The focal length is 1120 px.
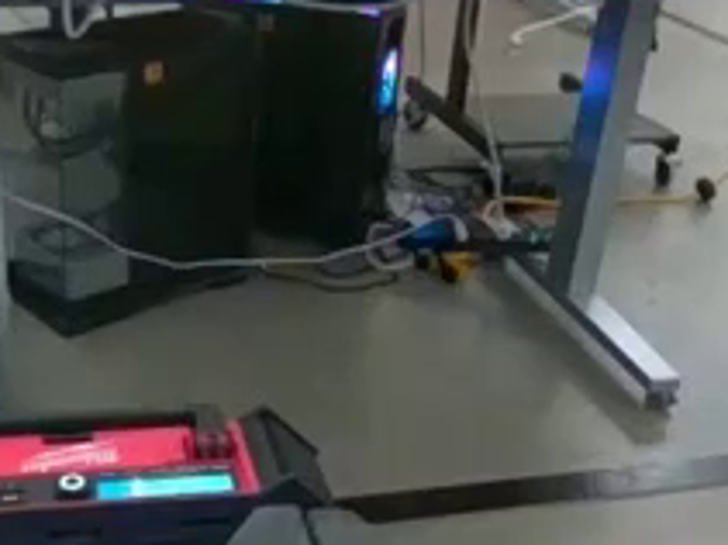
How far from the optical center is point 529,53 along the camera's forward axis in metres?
3.624

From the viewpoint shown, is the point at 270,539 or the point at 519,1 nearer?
the point at 270,539

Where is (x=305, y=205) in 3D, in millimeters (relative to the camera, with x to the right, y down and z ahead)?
(-136, -144, 2472)

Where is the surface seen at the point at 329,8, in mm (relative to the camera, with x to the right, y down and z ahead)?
(-78, -525, 2294)

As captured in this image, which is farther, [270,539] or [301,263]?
[301,263]

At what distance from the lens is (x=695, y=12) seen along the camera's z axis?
467.8 centimetres

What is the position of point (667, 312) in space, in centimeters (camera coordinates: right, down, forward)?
(62.2, 8.8, 244.5)

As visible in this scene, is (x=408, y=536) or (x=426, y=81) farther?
(x=426, y=81)

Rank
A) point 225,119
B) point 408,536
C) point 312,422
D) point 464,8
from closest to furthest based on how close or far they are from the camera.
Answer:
point 408,536 < point 312,422 < point 225,119 < point 464,8

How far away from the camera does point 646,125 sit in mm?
3213

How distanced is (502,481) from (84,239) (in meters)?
0.897

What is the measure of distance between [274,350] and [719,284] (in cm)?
105.8

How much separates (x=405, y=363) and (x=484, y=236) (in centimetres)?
49.5

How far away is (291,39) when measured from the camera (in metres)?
2.308

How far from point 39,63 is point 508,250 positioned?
1.086 m

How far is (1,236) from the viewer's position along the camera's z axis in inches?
85.95

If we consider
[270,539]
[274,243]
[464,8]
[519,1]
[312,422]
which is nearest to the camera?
[270,539]

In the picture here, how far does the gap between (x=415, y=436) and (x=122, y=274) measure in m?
0.669

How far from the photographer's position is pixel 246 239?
233.8 cm

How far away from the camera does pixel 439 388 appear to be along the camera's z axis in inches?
81.52

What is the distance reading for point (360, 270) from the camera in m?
2.484

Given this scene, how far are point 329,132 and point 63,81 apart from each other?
64.0 cm

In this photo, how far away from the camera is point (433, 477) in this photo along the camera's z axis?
71.75 inches
